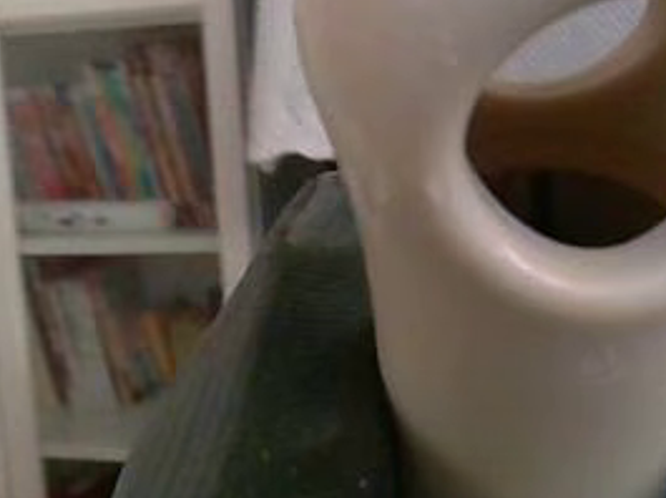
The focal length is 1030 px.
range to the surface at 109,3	1.13 m
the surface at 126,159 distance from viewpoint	1.25 m
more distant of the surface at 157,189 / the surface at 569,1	The surface at 157,189
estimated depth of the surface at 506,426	0.06 m
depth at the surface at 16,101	1.24 m
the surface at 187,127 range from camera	1.22 m
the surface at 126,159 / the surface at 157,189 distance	0.05 m
